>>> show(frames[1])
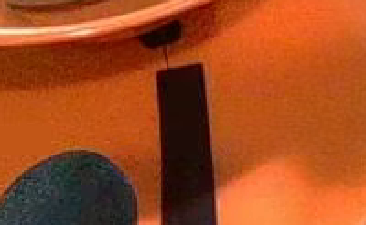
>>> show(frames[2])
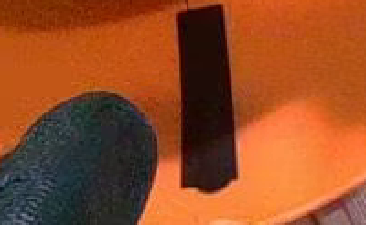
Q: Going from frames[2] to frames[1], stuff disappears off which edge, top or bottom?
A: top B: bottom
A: B
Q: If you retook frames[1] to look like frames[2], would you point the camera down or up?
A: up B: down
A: B
